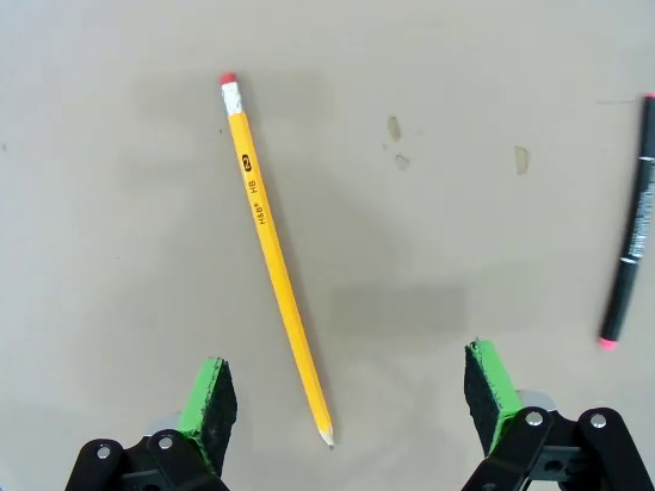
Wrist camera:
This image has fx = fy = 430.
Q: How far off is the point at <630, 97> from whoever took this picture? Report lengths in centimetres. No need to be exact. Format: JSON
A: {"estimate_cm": 17}
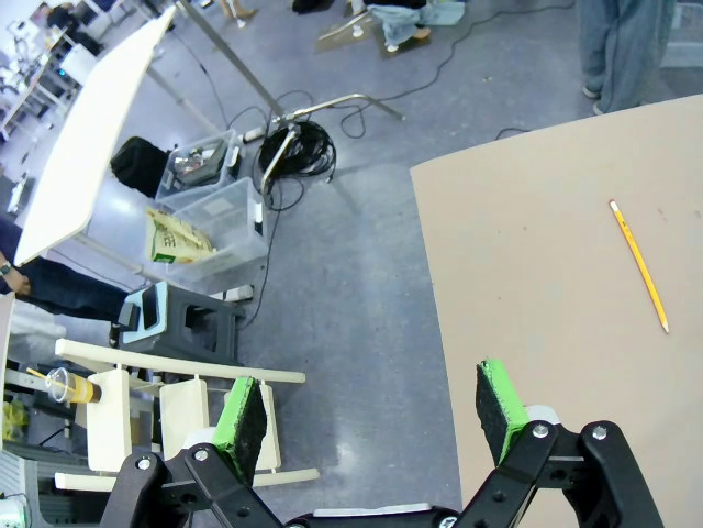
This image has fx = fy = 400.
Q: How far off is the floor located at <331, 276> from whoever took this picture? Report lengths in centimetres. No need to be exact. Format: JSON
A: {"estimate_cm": 166}
